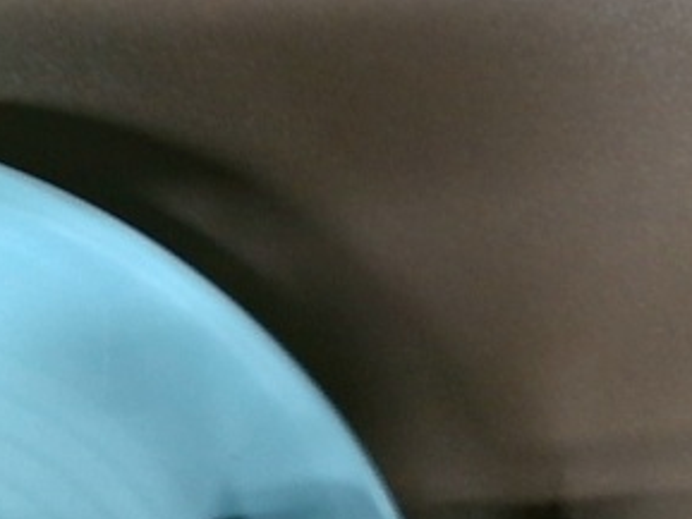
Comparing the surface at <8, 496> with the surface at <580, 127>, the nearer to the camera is the surface at <580, 127>.
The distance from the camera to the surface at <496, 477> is 150 millimeters.
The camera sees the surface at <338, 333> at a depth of 146 millimeters.
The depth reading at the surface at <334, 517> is 150 millimeters.
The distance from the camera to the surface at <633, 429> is 146 millimeters.
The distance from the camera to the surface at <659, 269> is 138 millimeters.
